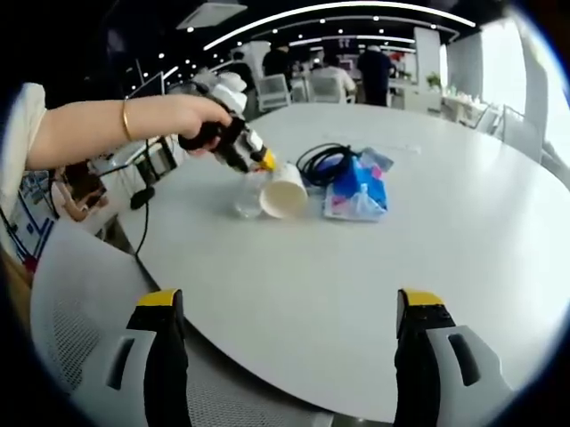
For the log: distance between the paper cup at [285, 189] and the blue tissue pack at [358, 191]?
a: 4.9 cm
b: 10.7 cm
b

Tell me the distance from the viewpoint to the blue tissue pack at [358, 191].
a: 50.7 cm
b: 36.1 cm
c: 25.7 cm
c

Estimate the camera's range to the paper cup at [285, 189].
a: 11.3 cm
b: 27.7 cm
c: 17.7 cm
b

Compared with the spot at pixel [404, 211], is the spot at pixel [336, 359] farther from the camera?
a: No
b: Yes
a

how far away is the spot at pixel [390, 128] from the camera in this shot
a: 56.5 cm
b: 87.9 cm
a

Does the spot at pixel [148, 223] appear deeper in the image than the spot at pixel [256, 320]?
a: No
b: Yes
b

Looking at this photo, what's the depth of the spot at pixel [203, 339]?
a: 135.1 cm
b: 68.0 cm
c: 34.2 cm
d: 17.2 cm
d

